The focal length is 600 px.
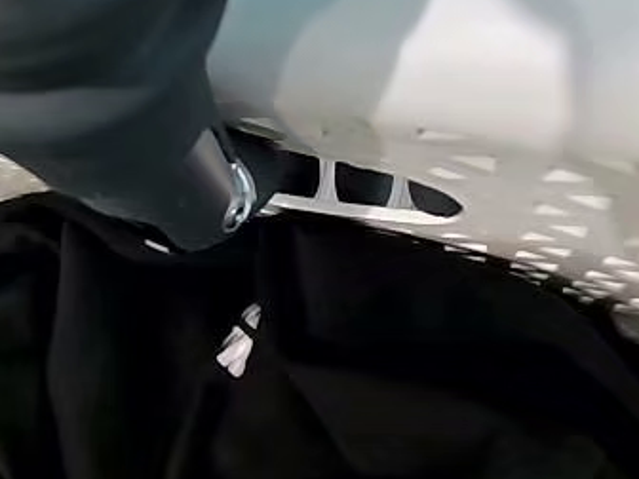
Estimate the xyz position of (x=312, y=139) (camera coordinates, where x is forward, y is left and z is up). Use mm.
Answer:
(89, 1, 15)

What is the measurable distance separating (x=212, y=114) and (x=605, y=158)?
0.05 metres

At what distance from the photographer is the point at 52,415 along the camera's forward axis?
6.06 inches

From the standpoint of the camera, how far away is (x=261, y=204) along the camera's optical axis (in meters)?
0.12

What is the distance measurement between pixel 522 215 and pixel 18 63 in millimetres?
83

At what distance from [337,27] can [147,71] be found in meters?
0.03

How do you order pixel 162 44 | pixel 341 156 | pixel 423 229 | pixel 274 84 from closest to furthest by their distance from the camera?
pixel 162 44
pixel 274 84
pixel 341 156
pixel 423 229

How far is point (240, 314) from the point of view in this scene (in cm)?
16.2

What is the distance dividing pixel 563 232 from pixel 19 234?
15.1 cm

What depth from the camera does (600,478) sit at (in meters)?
0.12

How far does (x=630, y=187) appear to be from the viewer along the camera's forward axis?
0.08 meters

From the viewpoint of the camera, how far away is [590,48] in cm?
7.0

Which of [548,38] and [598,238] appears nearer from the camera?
[548,38]

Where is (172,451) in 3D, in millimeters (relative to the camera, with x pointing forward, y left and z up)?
(147, 35, -50)

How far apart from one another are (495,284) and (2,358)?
0.429 feet

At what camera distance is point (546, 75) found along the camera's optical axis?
71 mm

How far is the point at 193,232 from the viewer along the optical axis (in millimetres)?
91

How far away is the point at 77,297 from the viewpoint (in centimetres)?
15.6

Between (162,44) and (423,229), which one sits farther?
(423,229)

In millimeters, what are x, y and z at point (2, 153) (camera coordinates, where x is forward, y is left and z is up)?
(61, 33, 9)

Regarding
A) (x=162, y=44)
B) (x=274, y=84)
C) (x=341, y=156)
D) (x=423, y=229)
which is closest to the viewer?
(x=162, y=44)

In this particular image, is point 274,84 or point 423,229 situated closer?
point 274,84
